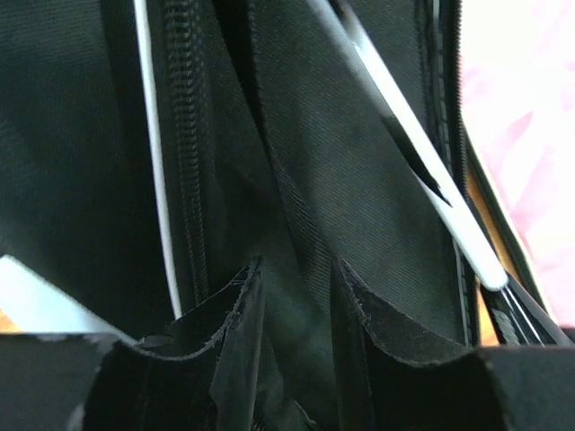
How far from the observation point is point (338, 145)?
0.17 metres

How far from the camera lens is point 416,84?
0.17 meters

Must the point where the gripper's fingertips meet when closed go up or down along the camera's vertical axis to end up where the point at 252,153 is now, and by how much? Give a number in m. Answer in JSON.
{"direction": "up", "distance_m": 0.044}

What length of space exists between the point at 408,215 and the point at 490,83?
0.12 meters

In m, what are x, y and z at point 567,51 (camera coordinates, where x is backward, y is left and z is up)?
(-0.252, -0.188, 0.110)

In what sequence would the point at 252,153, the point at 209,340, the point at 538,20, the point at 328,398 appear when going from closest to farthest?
the point at 209,340 → the point at 252,153 → the point at 328,398 → the point at 538,20

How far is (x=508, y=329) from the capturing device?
10.7 cm

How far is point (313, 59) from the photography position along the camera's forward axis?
0.15m

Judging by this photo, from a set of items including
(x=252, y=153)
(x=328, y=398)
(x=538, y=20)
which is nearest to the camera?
(x=252, y=153)

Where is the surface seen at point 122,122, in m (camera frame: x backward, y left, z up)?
(-0.143, 0.060, 0.034)

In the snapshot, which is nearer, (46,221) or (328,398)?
(46,221)

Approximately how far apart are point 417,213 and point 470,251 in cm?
8.8

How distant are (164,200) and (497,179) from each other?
0.23 m

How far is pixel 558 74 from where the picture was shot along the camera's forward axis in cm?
25.5

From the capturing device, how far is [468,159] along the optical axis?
10.26 inches

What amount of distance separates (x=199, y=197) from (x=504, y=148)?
22.0 centimetres

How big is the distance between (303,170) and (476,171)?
15.8cm

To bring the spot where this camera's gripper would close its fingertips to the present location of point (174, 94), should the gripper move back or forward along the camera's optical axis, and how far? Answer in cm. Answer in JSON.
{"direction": "back", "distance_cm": 2.4}

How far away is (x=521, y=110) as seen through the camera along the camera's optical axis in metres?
0.25

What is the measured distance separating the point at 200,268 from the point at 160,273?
22 millimetres

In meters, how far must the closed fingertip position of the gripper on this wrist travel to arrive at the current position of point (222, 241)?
0.03

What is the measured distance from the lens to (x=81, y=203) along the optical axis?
0.464 ft

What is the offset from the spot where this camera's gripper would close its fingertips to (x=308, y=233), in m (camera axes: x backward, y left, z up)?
(-0.024, -0.006, 0.011)

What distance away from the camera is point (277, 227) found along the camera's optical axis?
17.4 cm

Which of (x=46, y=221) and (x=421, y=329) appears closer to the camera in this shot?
(x=421, y=329)

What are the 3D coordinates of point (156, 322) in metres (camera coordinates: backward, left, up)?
(-0.161, 0.054, -0.044)

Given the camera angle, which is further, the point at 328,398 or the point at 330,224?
the point at 328,398
